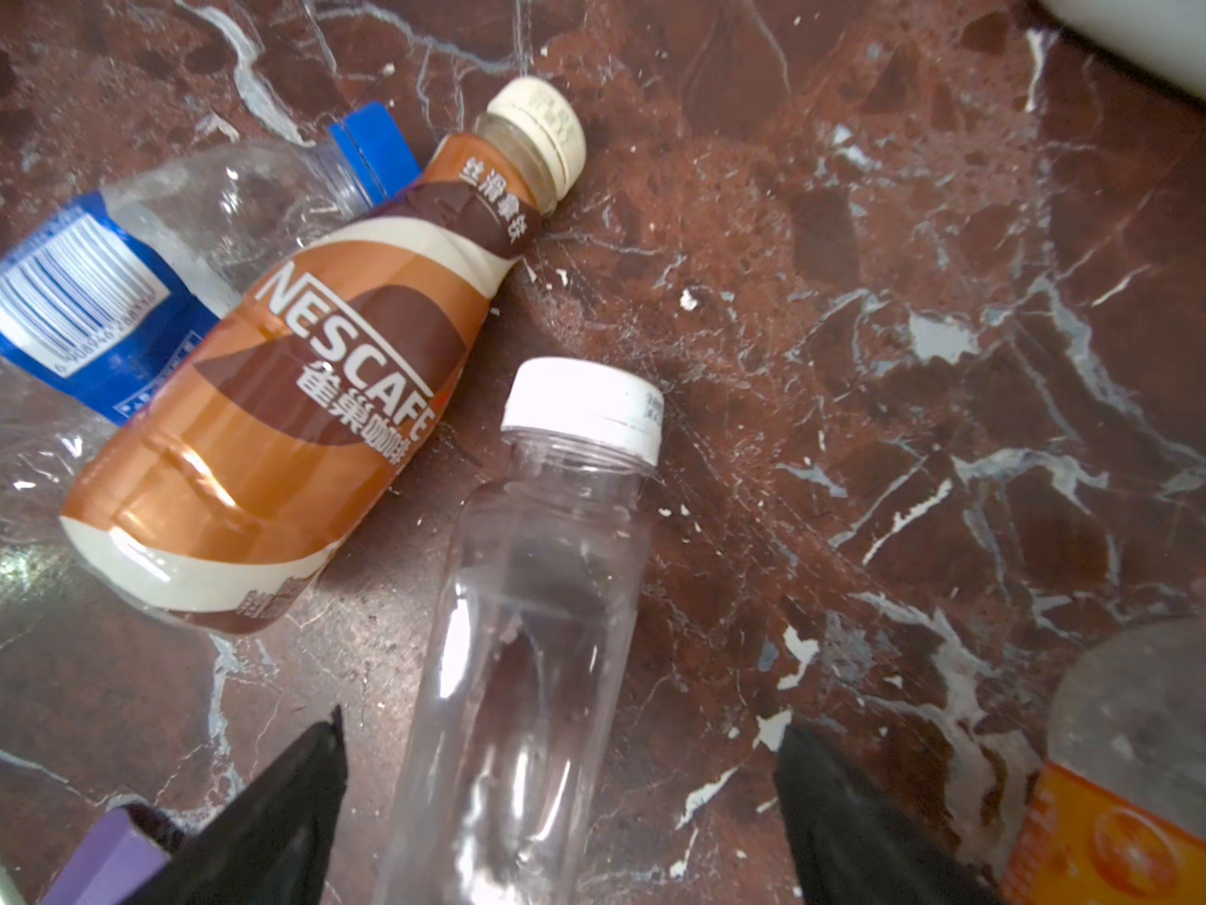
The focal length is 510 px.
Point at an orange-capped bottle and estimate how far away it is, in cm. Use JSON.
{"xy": [213, 507], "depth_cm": 11.3}
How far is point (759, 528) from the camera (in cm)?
15.8
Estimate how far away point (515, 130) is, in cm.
14.8
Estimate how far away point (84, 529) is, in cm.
11.0
